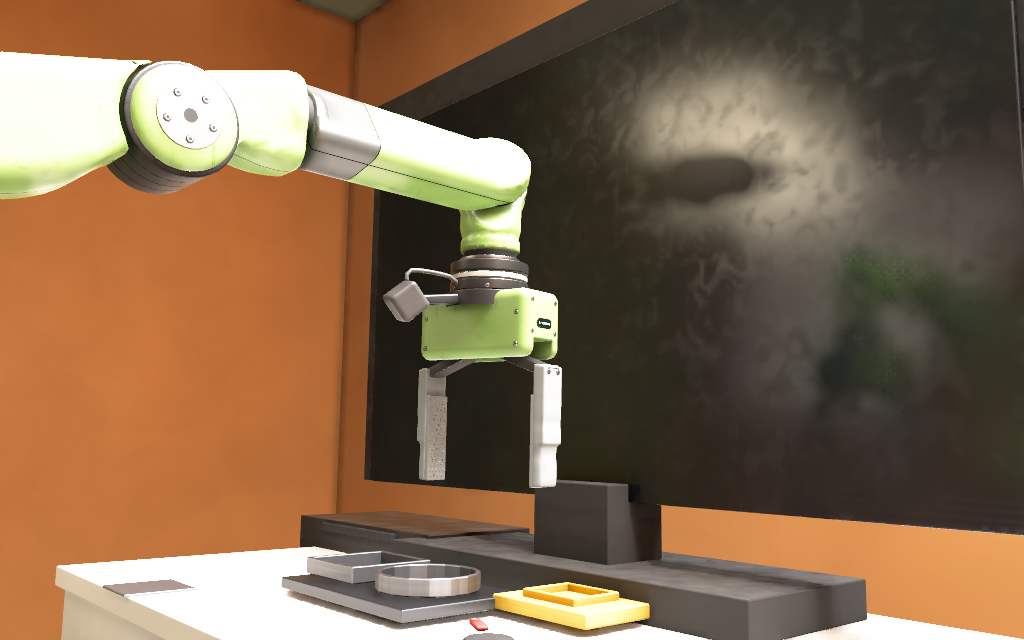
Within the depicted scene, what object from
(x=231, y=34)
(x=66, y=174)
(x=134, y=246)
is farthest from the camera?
(x=231, y=34)

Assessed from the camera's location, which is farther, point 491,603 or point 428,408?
point 491,603

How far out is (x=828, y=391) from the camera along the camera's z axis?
816mm

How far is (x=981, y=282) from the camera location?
0.72 m

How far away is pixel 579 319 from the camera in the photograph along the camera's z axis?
3.516 feet

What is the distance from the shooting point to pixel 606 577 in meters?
0.88

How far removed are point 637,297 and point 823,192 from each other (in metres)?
0.24

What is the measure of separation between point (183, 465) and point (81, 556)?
41.7 centimetres

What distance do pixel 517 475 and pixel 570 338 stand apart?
193 mm

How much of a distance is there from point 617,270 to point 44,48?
261.4 cm

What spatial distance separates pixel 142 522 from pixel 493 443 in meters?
2.21

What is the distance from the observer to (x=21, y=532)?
2.72m

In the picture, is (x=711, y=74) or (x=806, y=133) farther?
(x=711, y=74)

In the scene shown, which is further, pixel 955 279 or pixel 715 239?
pixel 715 239

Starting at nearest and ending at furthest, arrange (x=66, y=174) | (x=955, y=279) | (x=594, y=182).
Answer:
(x=66, y=174)
(x=955, y=279)
(x=594, y=182)

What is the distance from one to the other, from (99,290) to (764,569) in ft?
8.52

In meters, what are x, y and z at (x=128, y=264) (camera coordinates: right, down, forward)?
(-1.293, -0.187, 3.003)

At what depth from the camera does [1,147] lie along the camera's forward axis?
470 mm

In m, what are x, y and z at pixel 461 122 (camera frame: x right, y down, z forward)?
(-0.074, -0.288, 1.297)

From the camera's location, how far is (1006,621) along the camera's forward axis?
1607 millimetres

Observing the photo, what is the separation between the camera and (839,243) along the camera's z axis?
822mm

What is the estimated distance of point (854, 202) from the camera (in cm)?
81.4

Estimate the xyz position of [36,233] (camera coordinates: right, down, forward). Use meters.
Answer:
(-1.509, -0.275, 2.826)
